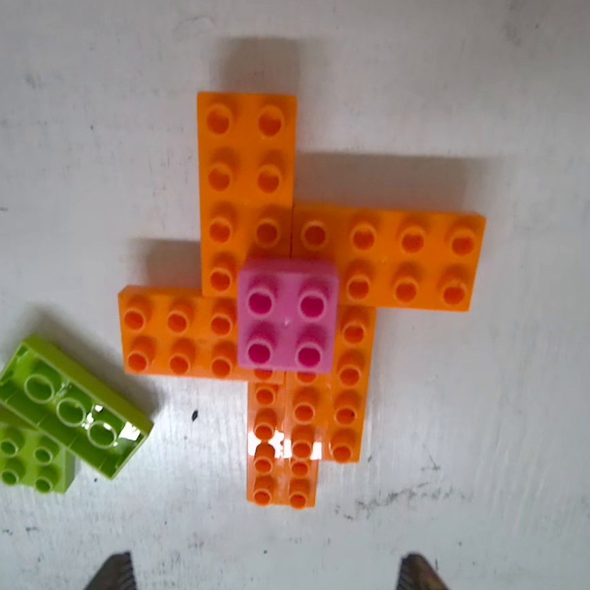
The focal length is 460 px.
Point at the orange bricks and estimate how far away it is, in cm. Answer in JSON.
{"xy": [247, 175], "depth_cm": 14.8}
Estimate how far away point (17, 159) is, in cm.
17.3
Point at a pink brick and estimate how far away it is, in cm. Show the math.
Location: (288, 326)
Endpoints: (284, 371), (289, 259)
Span in the image = sqrt((289 - 284)^2 + (371 - 259)^2) = 112 px
True span: about 3.4 cm
Distance from the camera = focal length * true span / span in the image = 460 * 3.4 / 112 = 14.0 cm
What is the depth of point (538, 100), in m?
0.157
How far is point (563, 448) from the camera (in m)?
0.204
